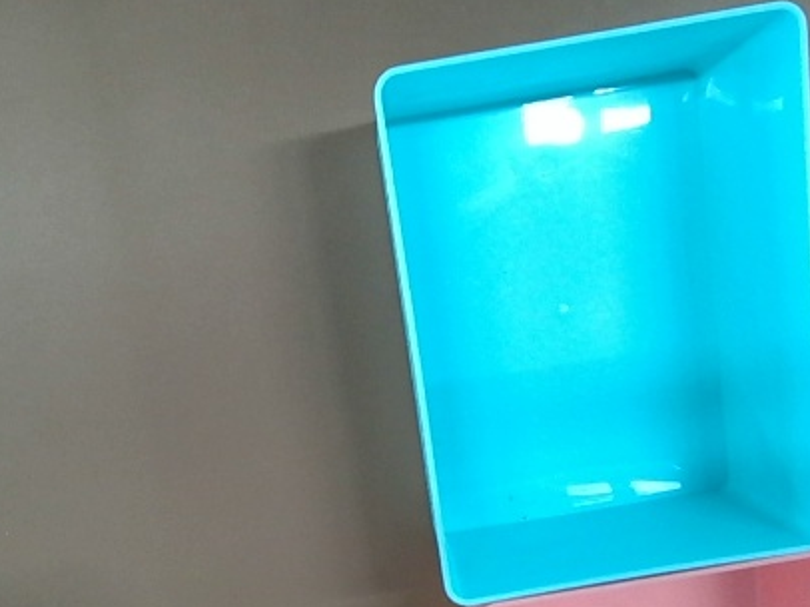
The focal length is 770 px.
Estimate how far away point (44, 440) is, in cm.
55.4
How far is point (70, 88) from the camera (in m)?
0.514
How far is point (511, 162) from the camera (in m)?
0.527
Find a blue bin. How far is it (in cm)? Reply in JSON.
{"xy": [599, 194], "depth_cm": 53.1}
